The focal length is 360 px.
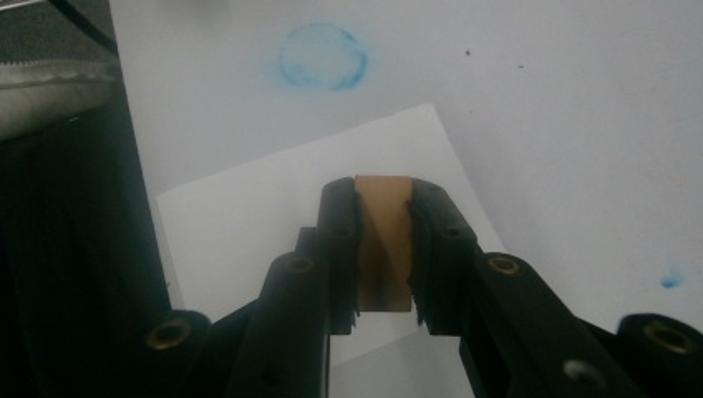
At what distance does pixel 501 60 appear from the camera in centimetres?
20.4

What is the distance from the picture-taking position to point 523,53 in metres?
0.206

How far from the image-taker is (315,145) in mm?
184

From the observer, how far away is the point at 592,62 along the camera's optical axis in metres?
0.207

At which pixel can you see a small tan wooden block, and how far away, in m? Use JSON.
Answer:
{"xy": [383, 241], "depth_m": 0.097}

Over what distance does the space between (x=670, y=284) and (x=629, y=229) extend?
0.030 meters

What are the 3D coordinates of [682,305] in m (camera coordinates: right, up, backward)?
(0.157, -0.051, -0.170)

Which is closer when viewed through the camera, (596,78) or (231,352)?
(231,352)

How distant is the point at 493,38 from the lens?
0.682 feet

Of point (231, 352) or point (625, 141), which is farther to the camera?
point (625, 141)

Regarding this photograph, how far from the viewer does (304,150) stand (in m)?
0.183

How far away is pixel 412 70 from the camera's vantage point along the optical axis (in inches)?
7.85

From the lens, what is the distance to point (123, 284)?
0.589 ft

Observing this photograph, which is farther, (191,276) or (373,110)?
(373,110)

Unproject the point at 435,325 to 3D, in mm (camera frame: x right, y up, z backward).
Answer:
(19, -29, -82)

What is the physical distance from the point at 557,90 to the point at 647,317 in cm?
17.3

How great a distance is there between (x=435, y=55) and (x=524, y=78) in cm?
5.2

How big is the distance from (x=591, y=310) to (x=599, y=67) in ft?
0.451
